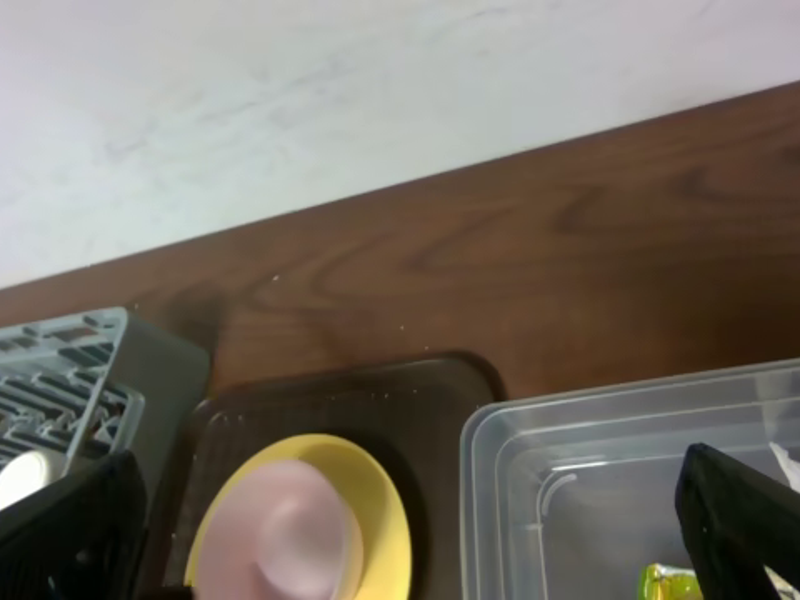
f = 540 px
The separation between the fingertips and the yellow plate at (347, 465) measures 0.315 meters.
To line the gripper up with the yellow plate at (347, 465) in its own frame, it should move 0.040 meters to the left and 0.205 meters down.
